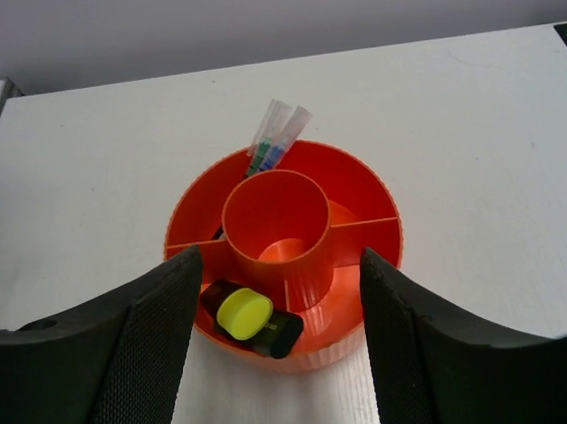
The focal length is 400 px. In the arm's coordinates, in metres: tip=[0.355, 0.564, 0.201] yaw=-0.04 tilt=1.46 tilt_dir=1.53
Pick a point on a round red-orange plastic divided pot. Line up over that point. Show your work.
Round red-orange plastic divided pot: at (299, 221)
Going straight down, the gripper lands at: (292, 310)
Offset right in the image ~ 0.002 m
Offset up in the image ~ 0.078 m
Image right, in the arm's axes = (cos(yaw), sin(yaw)) = (cos(-0.04), sin(-0.04)) = (0.999, -0.040)
Image up, in the arm's axes = (-sin(yaw), cos(yaw)) = (0.040, 0.999)
Move = offset right * image right + offset up * image up = 0.002 * (0.999, -0.040) + 0.078 * (0.040, 0.999) = (0.005, 0.078) m
Goal = tip + move = (0.355, 0.564) + (0.005, 0.078) = (0.360, 0.642) m
Length of the move = sqrt(0.005**2 + 0.078**2) = 0.078 m
Lined up before the move (within 0.02 m)? 0.078 >= 0.02, so no
